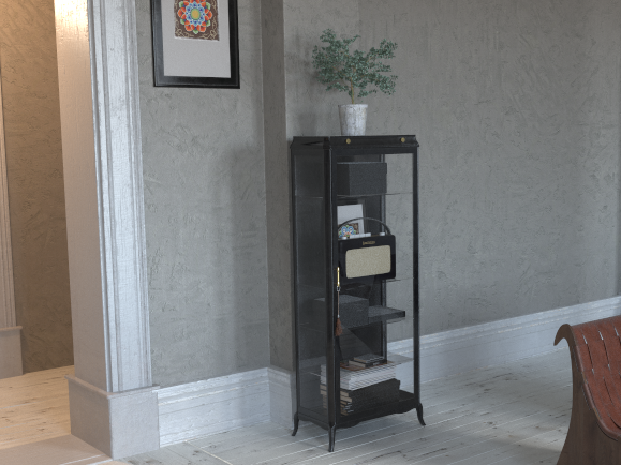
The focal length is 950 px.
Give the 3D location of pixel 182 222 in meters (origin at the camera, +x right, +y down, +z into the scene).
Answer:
(-0.60, -0.05, 4.58)

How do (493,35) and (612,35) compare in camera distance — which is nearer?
(493,35)

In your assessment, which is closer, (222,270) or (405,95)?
(222,270)

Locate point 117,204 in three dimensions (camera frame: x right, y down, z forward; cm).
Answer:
(-87, -13, 436)

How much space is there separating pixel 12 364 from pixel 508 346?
3.10m

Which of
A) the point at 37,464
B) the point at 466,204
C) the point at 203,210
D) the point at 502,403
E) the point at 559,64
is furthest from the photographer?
the point at 559,64

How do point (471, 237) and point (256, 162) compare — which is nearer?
point (256, 162)

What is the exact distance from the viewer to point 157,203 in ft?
14.8

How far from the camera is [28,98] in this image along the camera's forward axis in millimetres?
5944

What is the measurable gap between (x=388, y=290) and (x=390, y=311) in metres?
0.10

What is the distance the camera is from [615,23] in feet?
21.0

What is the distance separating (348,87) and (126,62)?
1.02 metres

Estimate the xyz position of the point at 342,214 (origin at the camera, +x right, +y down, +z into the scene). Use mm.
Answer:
(149, -81, 4356)

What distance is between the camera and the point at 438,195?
219 inches

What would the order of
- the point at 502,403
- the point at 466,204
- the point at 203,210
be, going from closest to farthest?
the point at 203,210 < the point at 502,403 < the point at 466,204

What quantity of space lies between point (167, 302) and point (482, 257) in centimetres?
215

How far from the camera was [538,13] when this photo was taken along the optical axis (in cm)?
595

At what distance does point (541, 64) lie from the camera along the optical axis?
19.7 feet

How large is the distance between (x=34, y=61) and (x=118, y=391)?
2465 mm

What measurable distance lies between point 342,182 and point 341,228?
211mm

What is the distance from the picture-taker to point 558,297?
6.28m

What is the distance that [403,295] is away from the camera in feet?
15.2

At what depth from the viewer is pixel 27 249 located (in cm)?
601
